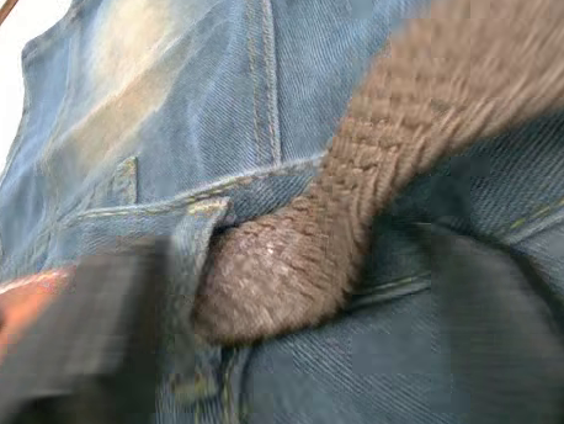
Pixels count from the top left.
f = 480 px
the surface at <255, 375> camera range: 11cm
excess range of the surface at <259, 101> relative to the surface at <527, 49>: 7cm
straight-line distance the surface at <527, 49> to the surface at <255, 375>: 8cm
the surface at <393, 189> depth value: 8cm
the surface at <259, 345> distance to camera: 11cm
